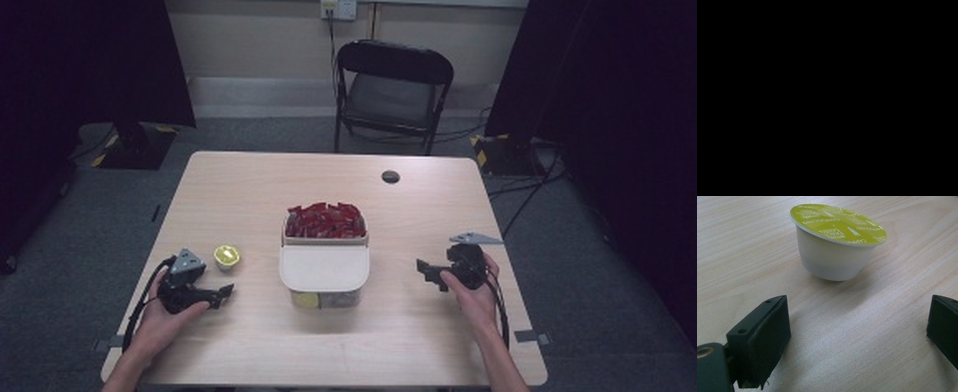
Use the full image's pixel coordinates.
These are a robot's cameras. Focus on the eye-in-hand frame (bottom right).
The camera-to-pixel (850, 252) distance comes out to 0.087 meters.
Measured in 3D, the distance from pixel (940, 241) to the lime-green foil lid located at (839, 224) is 0.090 meters.
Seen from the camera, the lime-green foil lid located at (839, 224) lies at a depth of 0.091 meters.
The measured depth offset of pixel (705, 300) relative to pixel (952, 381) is 0.034 meters.
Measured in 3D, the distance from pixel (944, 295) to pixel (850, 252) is 0.072 meters.
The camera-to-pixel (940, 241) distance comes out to 0.130 meters.
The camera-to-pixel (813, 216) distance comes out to 0.092 meters.
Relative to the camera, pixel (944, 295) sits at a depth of 0.109 meters.
